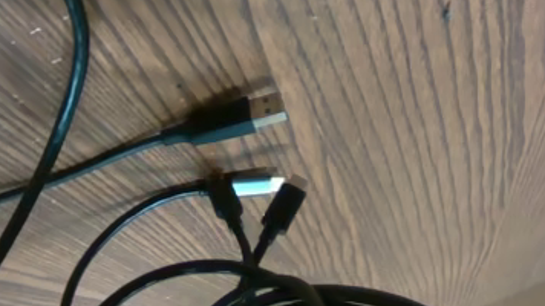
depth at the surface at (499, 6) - 21.2 cm
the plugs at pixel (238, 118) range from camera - 19.7 cm
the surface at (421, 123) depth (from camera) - 26.6 cm
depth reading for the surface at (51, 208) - 21.4 cm
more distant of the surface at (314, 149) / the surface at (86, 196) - the surface at (314, 149)
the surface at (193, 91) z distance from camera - 18.7 cm
